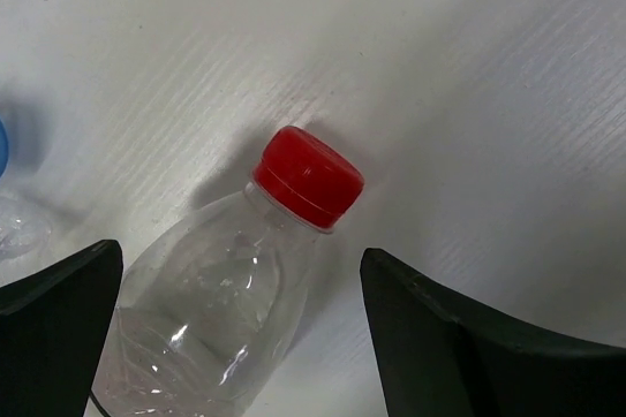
The forward offset of the red cap from the gripper's fingertips along the gripper's axis is 16 millimetres.
The bottle located at [209, 304] lies roughly 19 millimetres from the fingertips.
The left/right displacement of the red cap relative to the tool tip is 20 millimetres to the right.
